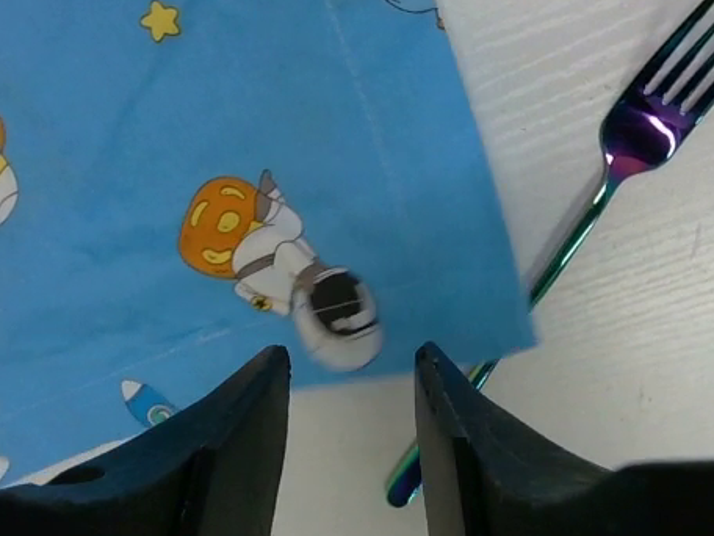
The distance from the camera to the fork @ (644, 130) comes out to 185 mm.
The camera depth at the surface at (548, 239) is 200 mm.
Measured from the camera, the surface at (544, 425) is 222 mm away.
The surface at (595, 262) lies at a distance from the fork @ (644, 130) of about 44 mm.
